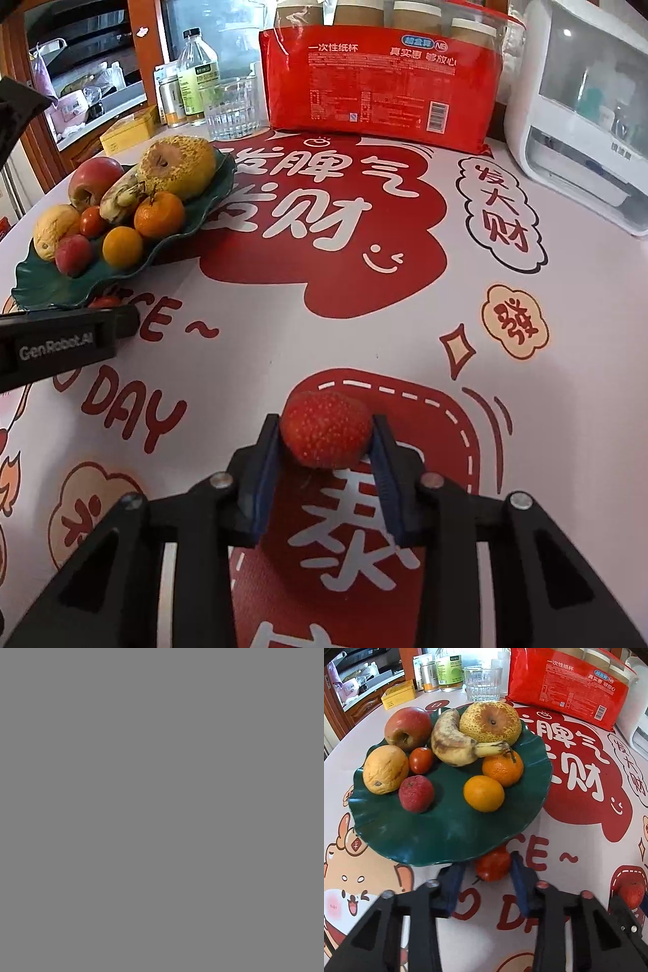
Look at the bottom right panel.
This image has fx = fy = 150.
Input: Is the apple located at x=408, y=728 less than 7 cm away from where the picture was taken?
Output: no
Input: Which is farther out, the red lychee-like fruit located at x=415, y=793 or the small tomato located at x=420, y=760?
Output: small tomato
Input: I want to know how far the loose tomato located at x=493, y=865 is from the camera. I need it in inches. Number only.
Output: 4.1
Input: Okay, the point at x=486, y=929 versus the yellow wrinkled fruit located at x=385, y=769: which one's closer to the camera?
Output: point at x=486, y=929
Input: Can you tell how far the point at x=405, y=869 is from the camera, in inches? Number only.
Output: 4.7
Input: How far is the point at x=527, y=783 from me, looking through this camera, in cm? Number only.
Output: 14.4
